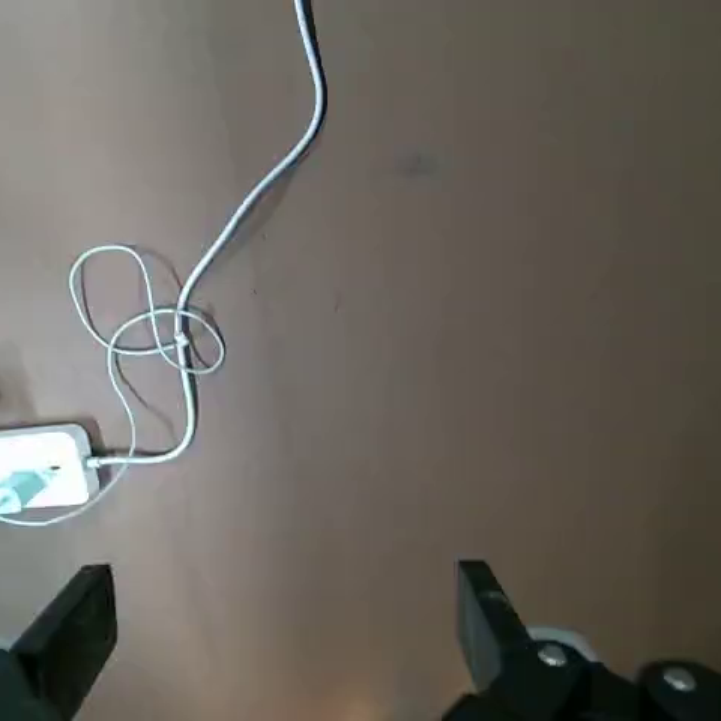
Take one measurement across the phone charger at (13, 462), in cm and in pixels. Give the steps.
True size ≈ 9.2 cm
Endpoints: (10, 430), (18, 511)
Size in the image = √((18 - 10)² + (511 - 430)²) = 81 px
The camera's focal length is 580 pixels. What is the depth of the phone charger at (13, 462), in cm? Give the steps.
Distance = focal length · true size / size in the image = 580 · 9.2 / 81 = 65.9 cm
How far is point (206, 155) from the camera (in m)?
0.569
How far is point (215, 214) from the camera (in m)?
0.583
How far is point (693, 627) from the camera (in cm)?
64.2
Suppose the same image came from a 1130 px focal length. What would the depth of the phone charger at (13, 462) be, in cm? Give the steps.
Distance = focal length · true size / size in the image = 1130 · 9.2 / 81 = 128.3 cm
